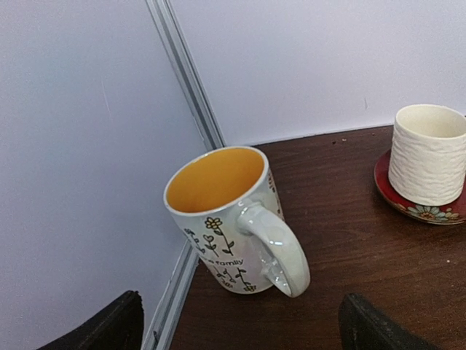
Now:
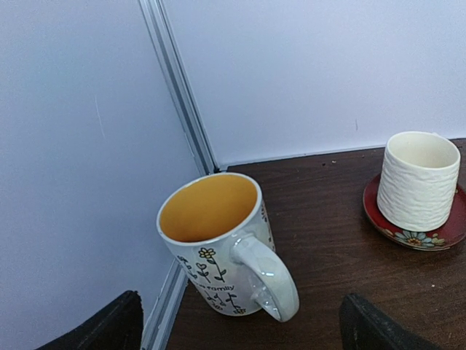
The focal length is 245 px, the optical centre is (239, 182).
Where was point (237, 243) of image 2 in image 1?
[243, 212]
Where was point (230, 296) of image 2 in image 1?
[239, 271]
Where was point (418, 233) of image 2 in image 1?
[431, 208]
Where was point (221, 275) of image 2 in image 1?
[229, 248]
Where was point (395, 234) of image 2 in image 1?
[407, 208]
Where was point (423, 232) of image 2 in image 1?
[436, 207]
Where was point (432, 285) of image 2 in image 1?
[447, 260]
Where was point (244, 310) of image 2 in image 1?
[254, 287]
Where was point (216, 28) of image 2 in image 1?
[220, 12]
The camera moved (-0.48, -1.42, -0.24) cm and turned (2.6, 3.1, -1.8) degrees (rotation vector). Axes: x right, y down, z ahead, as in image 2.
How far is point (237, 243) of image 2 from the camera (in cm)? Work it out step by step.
Match in image 1: (243, 212)
Lens distortion: small
With the camera's turn undone = (243, 212) rotated by (-2.6, -3.1, 1.8) degrees = (229, 223)
Shift in y = 223 − 243 = -20 px
Pixels from centre = 223 − 182 = 41 px
Depth = (focal length × move down − pixels from centre × move ahead) / shift = (245 × (-1.42) − 41 × (-0.24)) / (-20) = (-347.9 − (-9.84)) / (-20) = -338.06 / (-20) = 16.9 cm
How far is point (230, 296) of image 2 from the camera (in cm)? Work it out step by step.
Match in image 1: (239, 271)
Lens distortion: too large to triangulate
Estimated depth ≈ 19.3 cm
